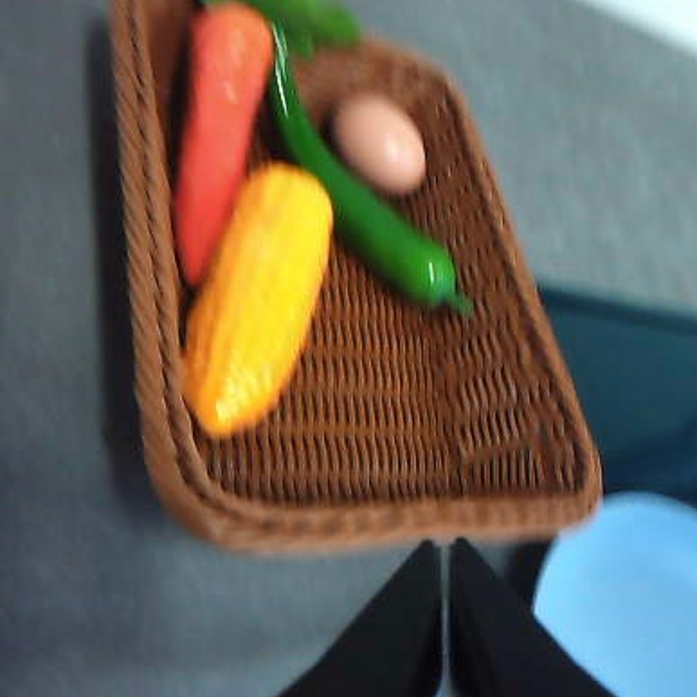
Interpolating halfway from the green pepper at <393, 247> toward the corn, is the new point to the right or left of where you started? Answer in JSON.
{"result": "left"}
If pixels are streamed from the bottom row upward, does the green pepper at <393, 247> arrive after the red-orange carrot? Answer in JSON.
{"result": "no"}
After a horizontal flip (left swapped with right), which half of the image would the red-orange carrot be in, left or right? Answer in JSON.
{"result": "right"}
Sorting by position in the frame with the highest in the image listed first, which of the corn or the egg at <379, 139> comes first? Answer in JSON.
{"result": "the egg"}
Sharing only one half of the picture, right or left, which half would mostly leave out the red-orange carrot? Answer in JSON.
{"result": "right"}
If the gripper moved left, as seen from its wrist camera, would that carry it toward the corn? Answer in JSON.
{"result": "yes"}
